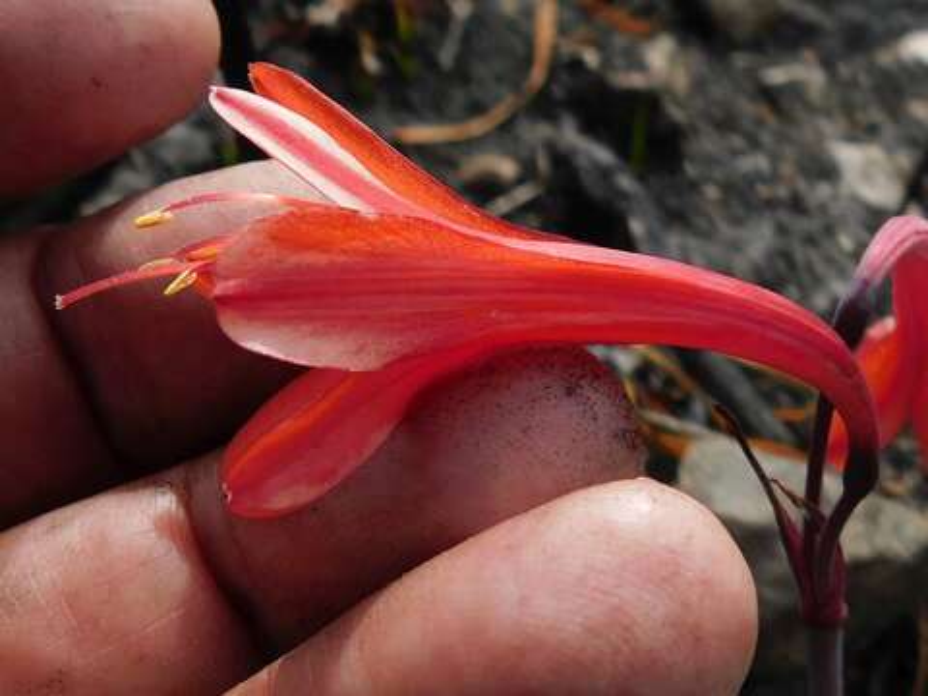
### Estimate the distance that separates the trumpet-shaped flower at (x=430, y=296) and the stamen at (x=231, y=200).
20 mm

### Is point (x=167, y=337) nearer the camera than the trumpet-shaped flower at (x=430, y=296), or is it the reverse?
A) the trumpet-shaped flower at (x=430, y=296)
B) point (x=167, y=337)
A) the trumpet-shaped flower at (x=430, y=296)

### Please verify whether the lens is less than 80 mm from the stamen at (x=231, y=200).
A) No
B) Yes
A) No

